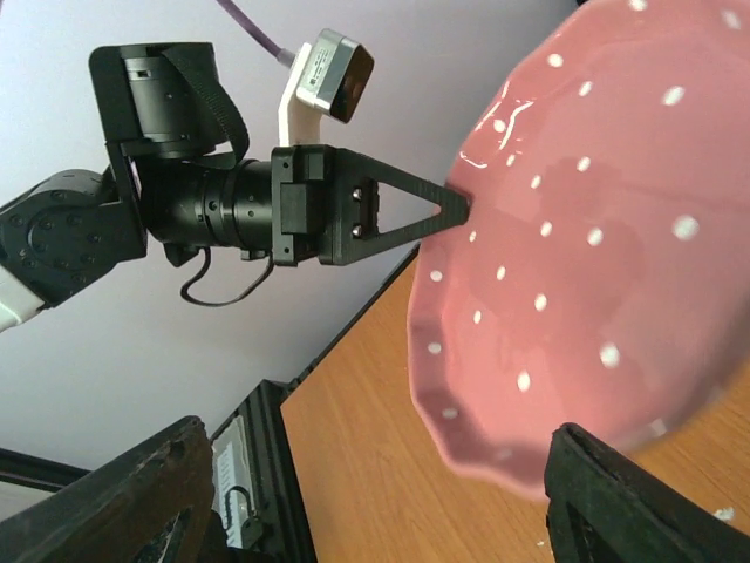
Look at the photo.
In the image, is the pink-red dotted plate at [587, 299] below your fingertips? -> no
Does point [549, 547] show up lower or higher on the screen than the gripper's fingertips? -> lower
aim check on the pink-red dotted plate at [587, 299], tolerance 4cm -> no
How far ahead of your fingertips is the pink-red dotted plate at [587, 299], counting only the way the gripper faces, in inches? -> 2.9in
